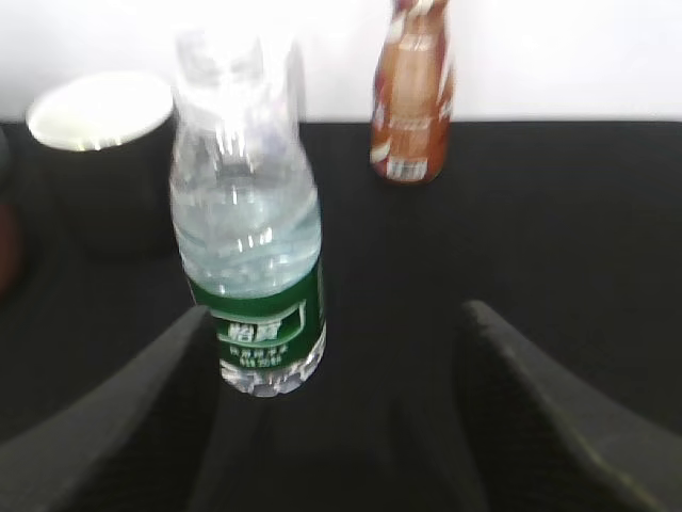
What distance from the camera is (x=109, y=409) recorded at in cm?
7.9

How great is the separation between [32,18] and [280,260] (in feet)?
1.258

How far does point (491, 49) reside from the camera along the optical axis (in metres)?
0.411

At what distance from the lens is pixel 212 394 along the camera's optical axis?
0.374 feet

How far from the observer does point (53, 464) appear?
0.212ft

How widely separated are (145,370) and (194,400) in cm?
1.7

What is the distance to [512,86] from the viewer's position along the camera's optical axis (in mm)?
429

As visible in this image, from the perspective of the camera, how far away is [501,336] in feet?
0.325

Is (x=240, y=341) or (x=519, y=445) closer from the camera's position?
(x=519, y=445)

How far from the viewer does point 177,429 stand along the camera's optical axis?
0.094 meters

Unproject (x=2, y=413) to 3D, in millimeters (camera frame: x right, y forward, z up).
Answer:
(-146, 226, -76)

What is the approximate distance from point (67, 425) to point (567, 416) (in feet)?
0.232

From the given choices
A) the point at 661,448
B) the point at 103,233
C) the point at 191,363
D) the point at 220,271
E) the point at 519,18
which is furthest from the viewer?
the point at 519,18

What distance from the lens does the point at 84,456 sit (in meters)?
0.066

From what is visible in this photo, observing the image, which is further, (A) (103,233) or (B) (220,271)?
(A) (103,233)

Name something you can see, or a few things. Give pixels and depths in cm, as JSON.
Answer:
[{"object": "cestbon", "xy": [247, 228], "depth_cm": 16.5}]

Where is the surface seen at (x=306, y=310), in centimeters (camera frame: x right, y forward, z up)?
(-1.4, 19.3, -2.8)
